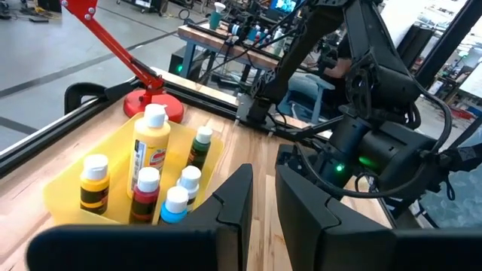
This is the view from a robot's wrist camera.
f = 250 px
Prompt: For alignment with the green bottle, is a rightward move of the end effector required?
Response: no

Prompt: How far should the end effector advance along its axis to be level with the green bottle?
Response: ~32.3 cm

